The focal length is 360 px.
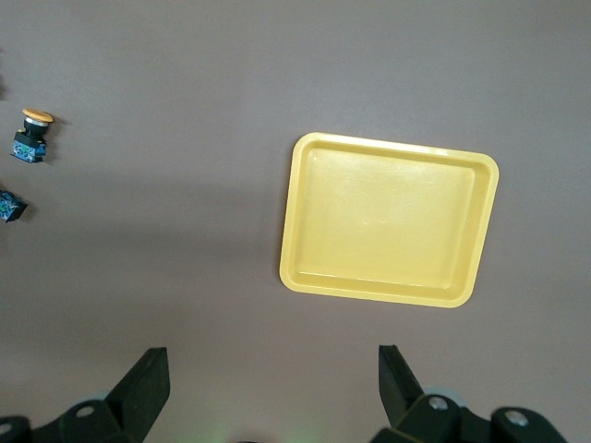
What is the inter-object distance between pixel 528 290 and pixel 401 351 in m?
0.253

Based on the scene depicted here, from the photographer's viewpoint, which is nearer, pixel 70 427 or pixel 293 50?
pixel 70 427

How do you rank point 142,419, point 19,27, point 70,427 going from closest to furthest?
point 70,427, point 142,419, point 19,27

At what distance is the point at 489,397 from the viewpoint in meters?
0.679

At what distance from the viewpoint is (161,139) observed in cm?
57.8

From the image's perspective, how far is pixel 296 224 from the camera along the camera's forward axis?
59.9cm

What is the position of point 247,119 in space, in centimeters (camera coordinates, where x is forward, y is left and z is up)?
(57.3, 8.1, 16.6)

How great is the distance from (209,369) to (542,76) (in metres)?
0.758

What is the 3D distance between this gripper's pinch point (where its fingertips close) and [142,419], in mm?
59

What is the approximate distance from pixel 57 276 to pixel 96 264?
0.244 feet

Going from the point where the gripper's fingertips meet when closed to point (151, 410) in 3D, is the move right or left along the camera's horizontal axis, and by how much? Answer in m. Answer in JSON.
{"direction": "left", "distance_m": 0.043}

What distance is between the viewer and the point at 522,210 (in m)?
0.607

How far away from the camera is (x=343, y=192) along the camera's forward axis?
59.8cm

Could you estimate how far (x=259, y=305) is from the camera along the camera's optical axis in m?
0.637

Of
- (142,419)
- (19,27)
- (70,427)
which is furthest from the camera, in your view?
(19,27)

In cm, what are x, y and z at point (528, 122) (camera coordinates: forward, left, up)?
(57.8, -37.7, 16.5)

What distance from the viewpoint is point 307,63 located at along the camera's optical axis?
55.7cm

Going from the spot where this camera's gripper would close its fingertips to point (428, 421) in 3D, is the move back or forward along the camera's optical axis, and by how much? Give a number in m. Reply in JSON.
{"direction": "back", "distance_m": 0.067}

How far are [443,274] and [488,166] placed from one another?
0.646 feet

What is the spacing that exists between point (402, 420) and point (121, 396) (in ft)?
0.286

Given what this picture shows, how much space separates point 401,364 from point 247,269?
510 millimetres

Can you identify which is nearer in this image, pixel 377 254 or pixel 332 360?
pixel 377 254

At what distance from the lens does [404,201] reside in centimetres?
60.2

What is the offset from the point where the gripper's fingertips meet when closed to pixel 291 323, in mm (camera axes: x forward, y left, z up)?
(480, 1, -122)

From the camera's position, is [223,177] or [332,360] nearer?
[223,177]

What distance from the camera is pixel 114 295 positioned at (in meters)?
0.630

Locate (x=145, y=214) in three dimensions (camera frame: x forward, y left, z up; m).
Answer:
(0.602, 0.257, 0.014)
